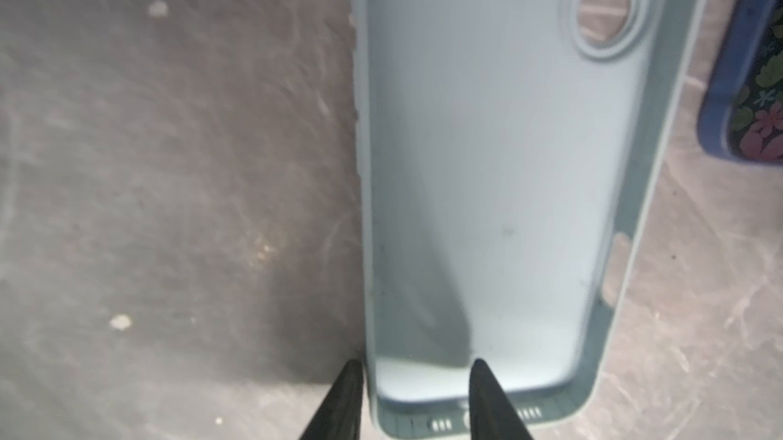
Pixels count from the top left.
How far am I from the phone case at x=491, y=161, measured at the fingertips, in inches? Digits only.
2.6
